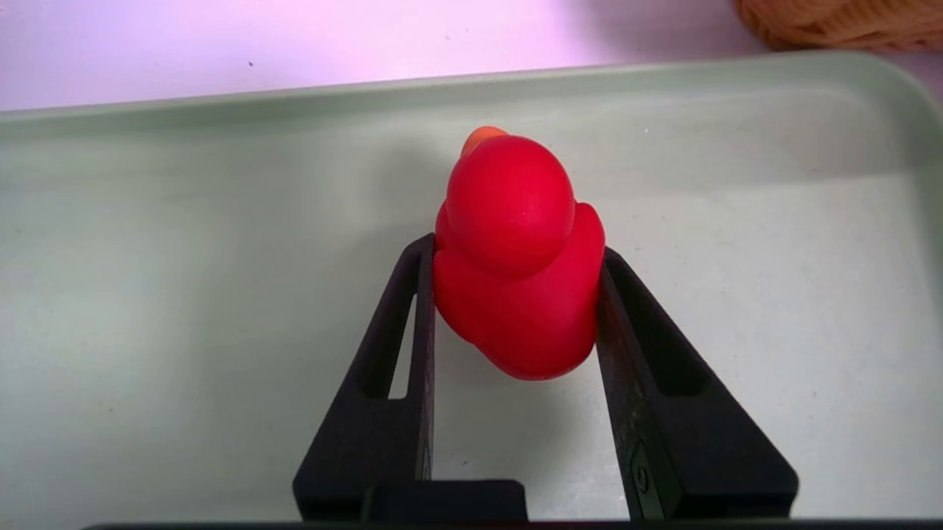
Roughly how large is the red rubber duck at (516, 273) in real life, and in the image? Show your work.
Physical size ≈ 6.2 cm
Edges: (506, 372), (530, 139)
Apparent size = sqrt((530 - 506)^2 + (372 - 139)^2) = 234 px
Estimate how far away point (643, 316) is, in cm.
11.1
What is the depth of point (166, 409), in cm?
14.2
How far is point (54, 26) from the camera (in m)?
0.161
